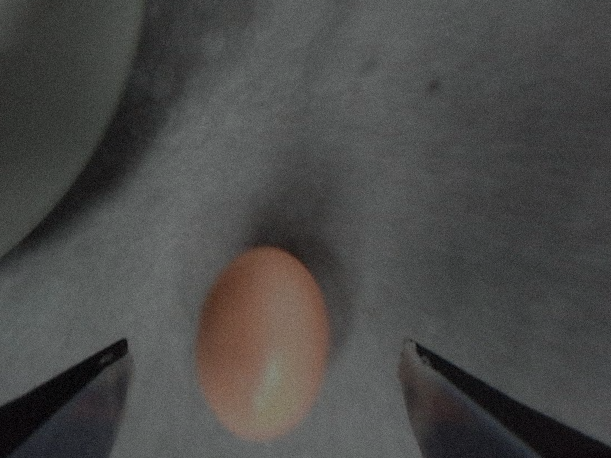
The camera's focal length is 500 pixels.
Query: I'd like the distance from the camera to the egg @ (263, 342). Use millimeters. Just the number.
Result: 152
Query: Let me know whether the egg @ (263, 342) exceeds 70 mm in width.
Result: No.
